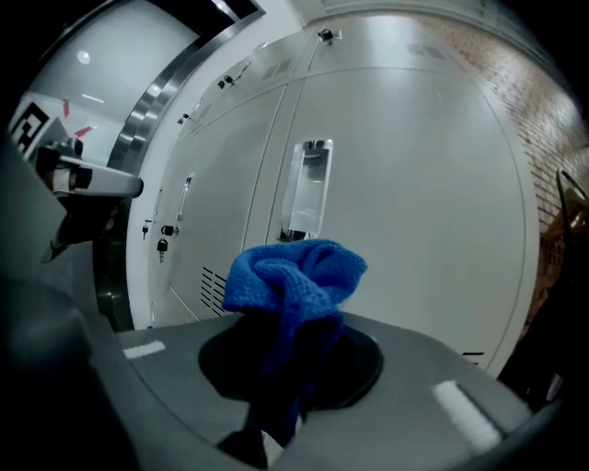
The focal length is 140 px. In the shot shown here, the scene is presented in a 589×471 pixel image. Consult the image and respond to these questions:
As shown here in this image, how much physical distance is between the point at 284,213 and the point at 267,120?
0.497 ft

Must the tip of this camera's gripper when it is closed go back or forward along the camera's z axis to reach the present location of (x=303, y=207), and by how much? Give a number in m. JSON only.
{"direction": "forward", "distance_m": 0.021}

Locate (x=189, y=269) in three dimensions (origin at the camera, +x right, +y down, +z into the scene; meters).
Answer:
(-0.197, 0.063, 0.219)

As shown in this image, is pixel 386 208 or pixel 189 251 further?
pixel 189 251

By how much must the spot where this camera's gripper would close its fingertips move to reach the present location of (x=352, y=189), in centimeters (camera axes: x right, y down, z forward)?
(5.5, -9.2, 0.3)

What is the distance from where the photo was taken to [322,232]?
0.117 m

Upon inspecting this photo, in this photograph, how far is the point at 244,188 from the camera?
16.7 cm

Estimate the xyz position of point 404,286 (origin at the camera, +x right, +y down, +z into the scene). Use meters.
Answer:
(0.082, 0.038, 0.085)

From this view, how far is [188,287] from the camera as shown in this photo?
0.217 m

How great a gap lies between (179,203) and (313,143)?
0.326 m

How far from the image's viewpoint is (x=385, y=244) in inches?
3.72

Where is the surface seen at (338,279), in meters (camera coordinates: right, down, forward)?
(0.028, 0.028, 0.085)

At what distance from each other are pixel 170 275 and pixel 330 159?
1.341 feet

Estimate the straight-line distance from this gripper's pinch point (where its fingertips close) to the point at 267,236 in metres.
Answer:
0.067

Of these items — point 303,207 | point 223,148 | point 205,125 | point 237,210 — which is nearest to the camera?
point 303,207

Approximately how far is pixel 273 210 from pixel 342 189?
7.1 centimetres

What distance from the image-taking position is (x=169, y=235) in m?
0.242

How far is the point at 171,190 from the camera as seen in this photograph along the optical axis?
32.5cm

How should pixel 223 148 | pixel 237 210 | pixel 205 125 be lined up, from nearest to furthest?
1. pixel 237 210
2. pixel 223 148
3. pixel 205 125

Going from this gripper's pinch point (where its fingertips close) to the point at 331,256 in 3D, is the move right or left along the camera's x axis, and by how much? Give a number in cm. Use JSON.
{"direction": "right", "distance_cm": 3.1}

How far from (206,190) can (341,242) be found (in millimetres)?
233

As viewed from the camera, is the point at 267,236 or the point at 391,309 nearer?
the point at 391,309

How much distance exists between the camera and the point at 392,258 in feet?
0.299

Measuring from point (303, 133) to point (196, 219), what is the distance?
221mm

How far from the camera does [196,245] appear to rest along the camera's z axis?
21.0 cm

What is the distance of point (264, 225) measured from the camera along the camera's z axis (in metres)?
0.146

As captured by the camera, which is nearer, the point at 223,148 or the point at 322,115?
the point at 322,115
